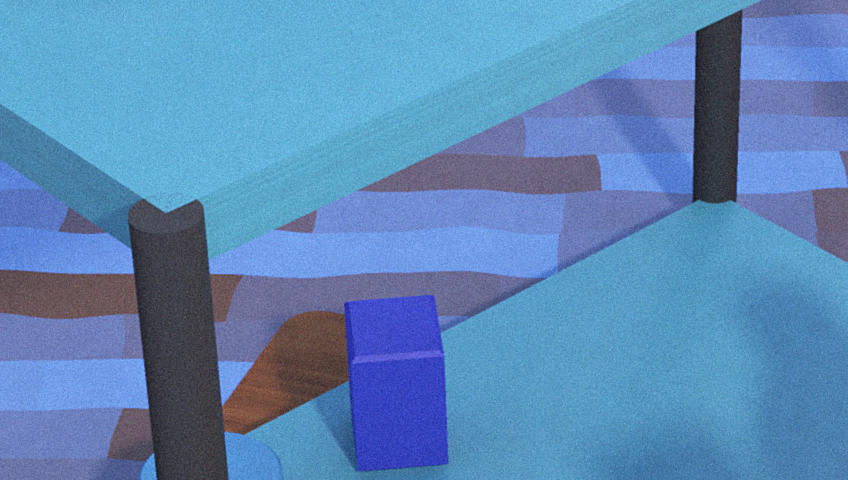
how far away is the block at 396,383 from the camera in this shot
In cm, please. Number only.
84.0
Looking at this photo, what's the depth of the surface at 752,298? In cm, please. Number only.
93.0
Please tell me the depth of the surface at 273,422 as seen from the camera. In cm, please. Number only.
88.1
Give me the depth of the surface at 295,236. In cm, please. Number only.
100.3
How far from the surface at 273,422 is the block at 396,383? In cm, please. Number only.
5.9
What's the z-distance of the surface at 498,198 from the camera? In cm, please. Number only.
102.0
